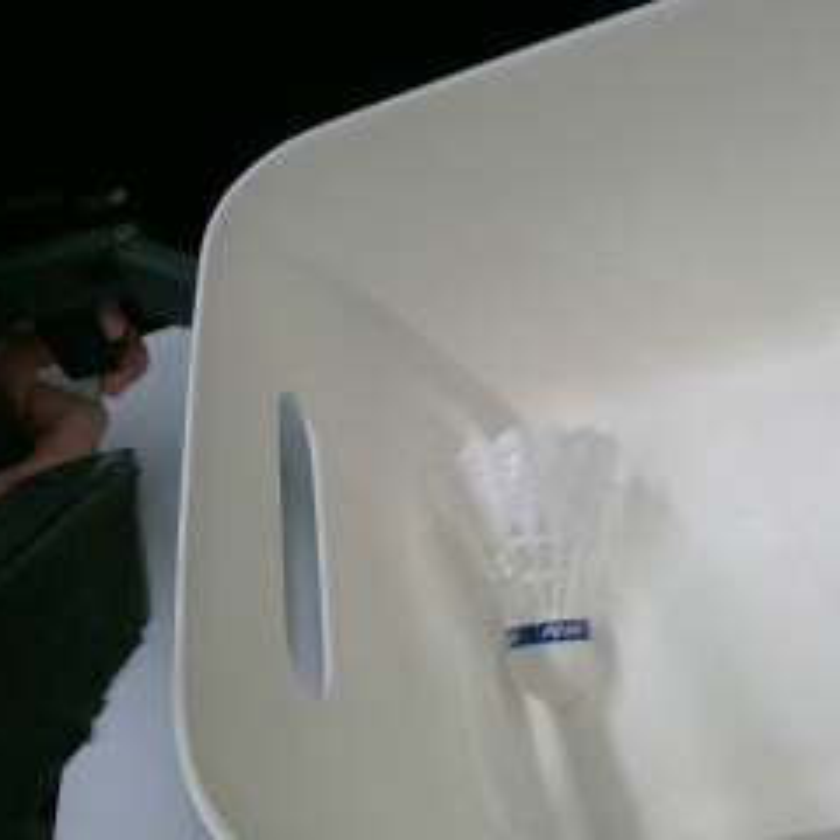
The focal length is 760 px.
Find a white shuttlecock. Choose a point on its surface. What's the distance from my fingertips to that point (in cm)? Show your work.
Where the fingertips would meet: pixel (500, 464), depth ≈ 11.2 cm
White shuttlecock: pixel (530, 488), depth ≈ 25.5 cm
Ahead = object depth - fingertip depth = 25.5 - 11.2 = 14.3 cm
Right of the fingertips ≈ 2.1 cm
Down from the fingertips ≈ 1.6 cm
Total distance = √(ahead² + right² + down²) = √(14.3² + 2.1² + 1.6²) = 14.5 cm
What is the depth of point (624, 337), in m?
0.281
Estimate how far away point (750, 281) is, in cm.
27.2
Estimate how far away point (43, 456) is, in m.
0.259
